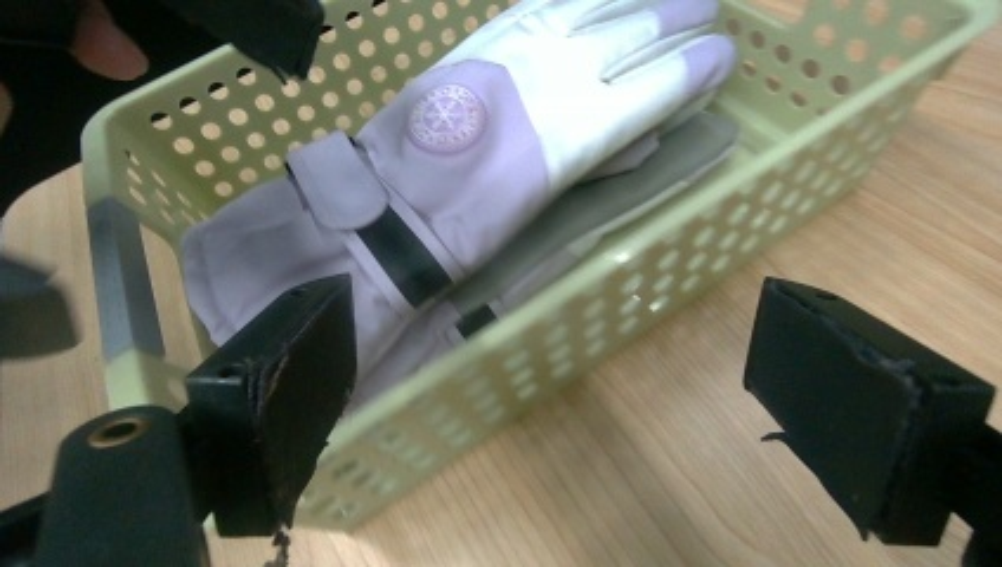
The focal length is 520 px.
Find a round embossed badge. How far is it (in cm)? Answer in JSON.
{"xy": [450, 112], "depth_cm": 19.1}
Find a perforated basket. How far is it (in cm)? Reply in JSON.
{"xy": [197, 135], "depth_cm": 25.5}
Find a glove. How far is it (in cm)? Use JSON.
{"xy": [402, 201], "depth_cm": 18.1}
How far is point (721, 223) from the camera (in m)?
0.17
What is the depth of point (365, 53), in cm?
27.0
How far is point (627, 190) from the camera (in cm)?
22.7
